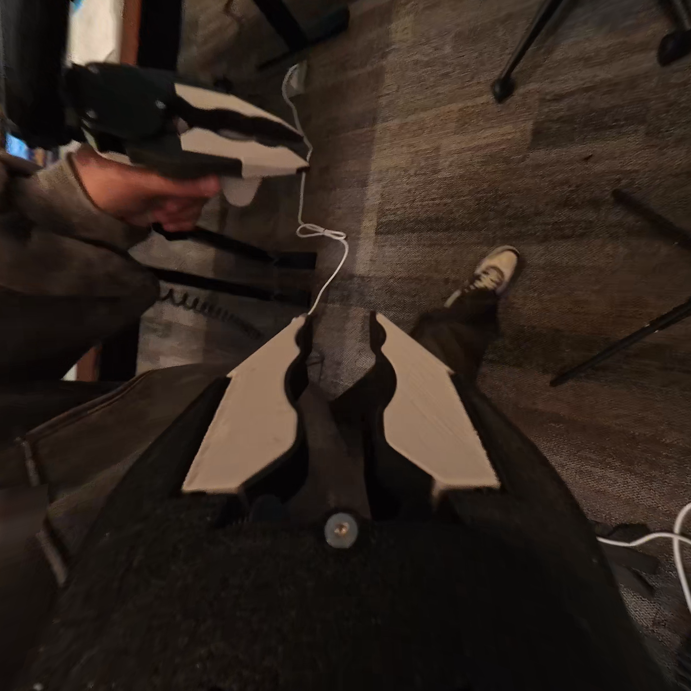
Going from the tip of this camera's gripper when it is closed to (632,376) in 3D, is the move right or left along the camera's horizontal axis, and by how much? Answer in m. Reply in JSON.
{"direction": "right", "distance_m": 0.789}

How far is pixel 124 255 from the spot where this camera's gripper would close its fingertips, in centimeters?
25.4

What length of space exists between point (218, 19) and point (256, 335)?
1.94 m

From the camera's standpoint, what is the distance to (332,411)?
374mm

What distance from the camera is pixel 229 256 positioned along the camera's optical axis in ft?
5.61

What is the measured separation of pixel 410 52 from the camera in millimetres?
1122

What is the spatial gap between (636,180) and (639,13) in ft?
1.48

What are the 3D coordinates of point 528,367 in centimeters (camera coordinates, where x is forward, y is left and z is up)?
(92.5, -58.4, -7.1)

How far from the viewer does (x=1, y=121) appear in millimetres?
1624

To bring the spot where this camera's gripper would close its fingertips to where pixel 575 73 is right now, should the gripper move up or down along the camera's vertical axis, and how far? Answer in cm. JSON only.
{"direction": "up", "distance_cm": 79.1}

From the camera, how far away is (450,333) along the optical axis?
1.990 feet

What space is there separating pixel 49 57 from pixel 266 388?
23.2cm

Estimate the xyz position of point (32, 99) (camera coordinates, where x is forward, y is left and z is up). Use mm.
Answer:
(173, 187, 147)

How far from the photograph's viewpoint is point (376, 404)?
361mm

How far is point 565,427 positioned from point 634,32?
1111mm

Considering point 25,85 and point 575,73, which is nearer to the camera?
point 25,85

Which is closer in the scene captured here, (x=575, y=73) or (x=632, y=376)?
(x=632, y=376)

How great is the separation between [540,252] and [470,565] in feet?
3.59

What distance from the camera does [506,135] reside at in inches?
37.57

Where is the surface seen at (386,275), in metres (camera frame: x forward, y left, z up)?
(1.183, -0.167, 0.287)

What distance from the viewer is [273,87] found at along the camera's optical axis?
150.9 cm

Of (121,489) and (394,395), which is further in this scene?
(394,395)

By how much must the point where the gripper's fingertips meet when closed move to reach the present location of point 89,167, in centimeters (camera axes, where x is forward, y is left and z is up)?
(6.6, 19.2, 11.9)

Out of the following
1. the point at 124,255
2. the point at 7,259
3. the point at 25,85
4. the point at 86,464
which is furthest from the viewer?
the point at 124,255

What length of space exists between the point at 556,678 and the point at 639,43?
4.520 feet

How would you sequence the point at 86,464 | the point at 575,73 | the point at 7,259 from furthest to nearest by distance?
the point at 575,73, the point at 7,259, the point at 86,464

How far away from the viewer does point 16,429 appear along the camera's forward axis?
0.701 ft
